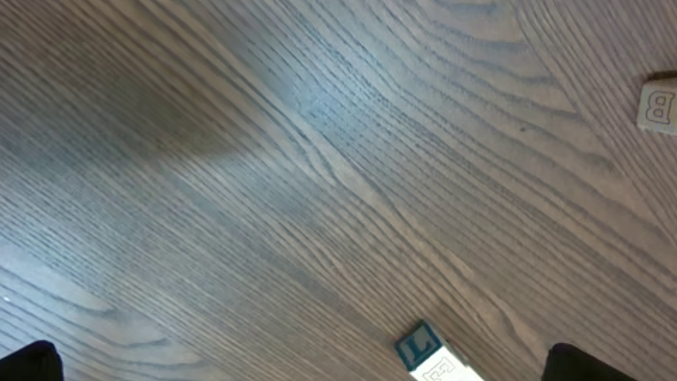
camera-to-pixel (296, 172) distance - 27.0 centimeters
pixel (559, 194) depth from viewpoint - 32.7 centimeters
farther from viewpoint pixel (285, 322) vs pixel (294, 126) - Pixel (285, 322)
